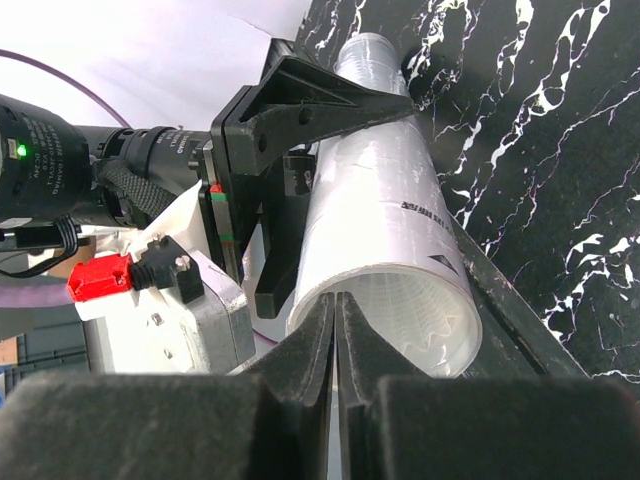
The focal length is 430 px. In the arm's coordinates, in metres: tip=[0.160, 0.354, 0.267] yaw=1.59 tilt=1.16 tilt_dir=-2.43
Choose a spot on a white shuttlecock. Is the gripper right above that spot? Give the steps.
White shuttlecock: at (420, 310)
Where the gripper would land: (421, 289)
Error right in the picture ≈ 0.000 m
Error up in the picture ≈ -0.008 m
Picture right, in the arm's axes = (cos(yaw), sin(yaw)) = (cos(1.59), sin(1.59)) = (-0.019, 1.000)
Picture up, in the arm's axes = (-sin(yaw), cos(yaw)) = (-1.000, -0.019)
Move = error right × picture right + error up × picture up = 0.000 × (-0.019, 1.000) + (-0.008) × (-1.000, -0.019) = (0.008, 0.000) m
Goal = tip + move = (0.160, 0.354) + (0.008, 0.000) = (0.168, 0.354) m
Distance to move = √(0.008² + 0.000²) = 0.008 m
Lined up (within 0.02 m)? 0.008 < 0.02, so yes
